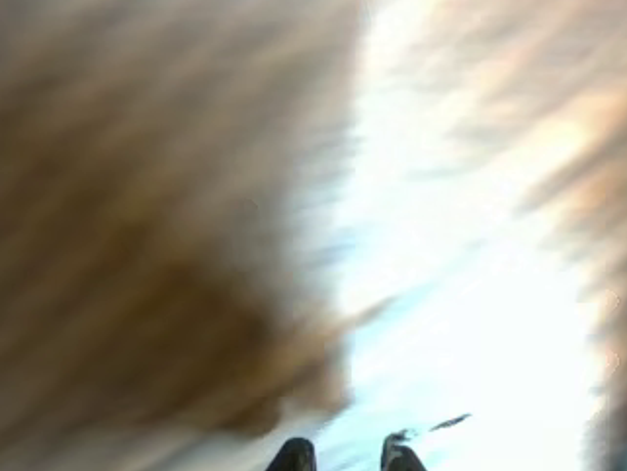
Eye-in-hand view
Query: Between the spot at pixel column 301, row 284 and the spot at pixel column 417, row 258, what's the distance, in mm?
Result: 19 millimetres
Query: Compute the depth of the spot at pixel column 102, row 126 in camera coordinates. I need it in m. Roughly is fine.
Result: 0.09 metres
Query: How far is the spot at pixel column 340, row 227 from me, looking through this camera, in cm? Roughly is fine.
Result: 10 centimetres
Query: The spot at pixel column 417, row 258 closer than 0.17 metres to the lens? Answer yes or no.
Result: Yes
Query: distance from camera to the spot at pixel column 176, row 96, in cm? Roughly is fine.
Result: 9 centimetres
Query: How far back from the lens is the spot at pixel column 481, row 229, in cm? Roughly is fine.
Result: 10 centimetres
